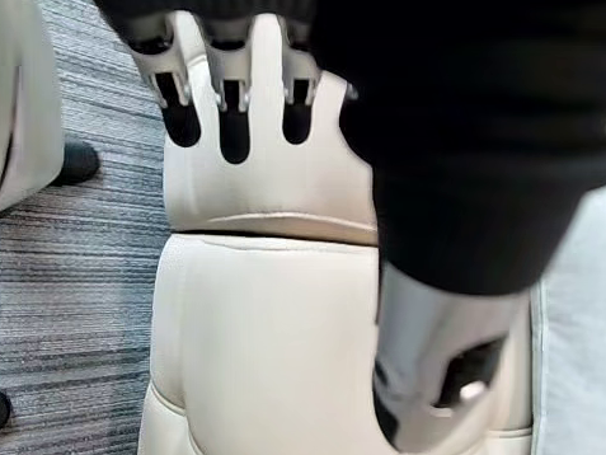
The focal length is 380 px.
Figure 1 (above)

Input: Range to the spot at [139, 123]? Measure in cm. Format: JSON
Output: {"answer_cm": 57.4}
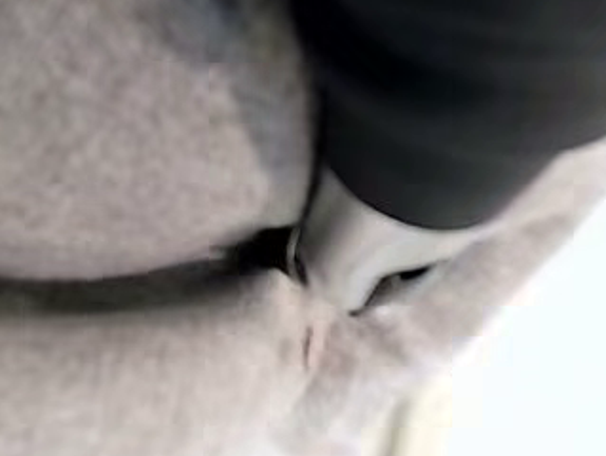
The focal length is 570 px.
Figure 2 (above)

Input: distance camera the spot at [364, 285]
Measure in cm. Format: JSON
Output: {"answer_cm": 8.7}
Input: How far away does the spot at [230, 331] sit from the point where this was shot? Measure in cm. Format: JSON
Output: {"answer_cm": 8.3}
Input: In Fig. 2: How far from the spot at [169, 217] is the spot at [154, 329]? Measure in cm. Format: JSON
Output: {"answer_cm": 1.6}
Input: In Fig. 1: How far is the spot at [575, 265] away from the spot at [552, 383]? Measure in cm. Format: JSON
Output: {"answer_cm": 12.3}
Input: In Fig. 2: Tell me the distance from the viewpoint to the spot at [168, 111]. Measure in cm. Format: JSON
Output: {"answer_cm": 6.4}
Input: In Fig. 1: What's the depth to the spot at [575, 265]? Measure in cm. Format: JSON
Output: {"answer_cm": 40.7}
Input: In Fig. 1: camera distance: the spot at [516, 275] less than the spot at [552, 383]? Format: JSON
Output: {"answer": true}
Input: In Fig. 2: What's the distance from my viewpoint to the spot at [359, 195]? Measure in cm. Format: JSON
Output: {"answer_cm": 7.2}
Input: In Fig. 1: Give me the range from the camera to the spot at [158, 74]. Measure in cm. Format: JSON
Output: {"answer_cm": 12.8}
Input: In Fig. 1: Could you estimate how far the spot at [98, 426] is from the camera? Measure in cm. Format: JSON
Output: {"answer_cm": 54.3}
